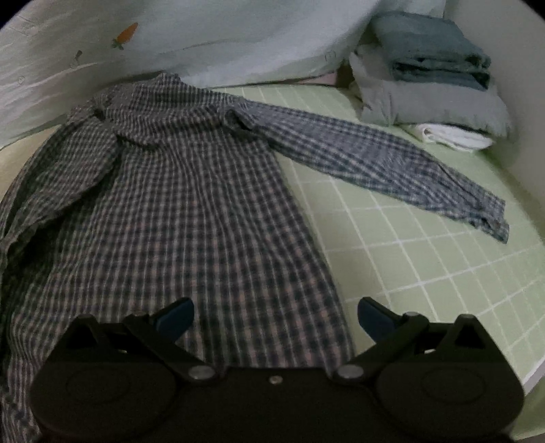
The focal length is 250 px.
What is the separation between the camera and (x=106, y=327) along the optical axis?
70 mm

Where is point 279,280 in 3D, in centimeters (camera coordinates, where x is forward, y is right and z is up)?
(17.3, 0.1, -2.9)

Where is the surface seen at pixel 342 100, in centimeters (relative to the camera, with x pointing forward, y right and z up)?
(44.8, 13.0, 27.8)

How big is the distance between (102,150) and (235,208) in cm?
19.2

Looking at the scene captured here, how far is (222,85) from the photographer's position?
0.445 m

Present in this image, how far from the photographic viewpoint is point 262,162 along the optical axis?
0.841 ft

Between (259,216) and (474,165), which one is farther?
(474,165)

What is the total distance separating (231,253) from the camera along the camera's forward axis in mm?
186

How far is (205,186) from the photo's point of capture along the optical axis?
9.05 inches

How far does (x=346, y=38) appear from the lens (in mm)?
389

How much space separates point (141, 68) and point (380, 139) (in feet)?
1.467

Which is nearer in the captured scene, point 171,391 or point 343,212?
point 171,391

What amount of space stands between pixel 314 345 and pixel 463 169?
377mm

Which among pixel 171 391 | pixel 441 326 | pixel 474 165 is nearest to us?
pixel 171 391

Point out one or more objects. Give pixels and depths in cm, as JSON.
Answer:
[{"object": "pillow", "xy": [221, 44], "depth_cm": 36.6}, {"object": "grid sheet", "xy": [426, 258], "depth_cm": 19.7}]

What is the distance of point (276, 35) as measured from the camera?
37.2 cm

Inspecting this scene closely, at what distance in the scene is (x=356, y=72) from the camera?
40.2 cm

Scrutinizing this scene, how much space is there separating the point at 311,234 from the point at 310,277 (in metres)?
0.038
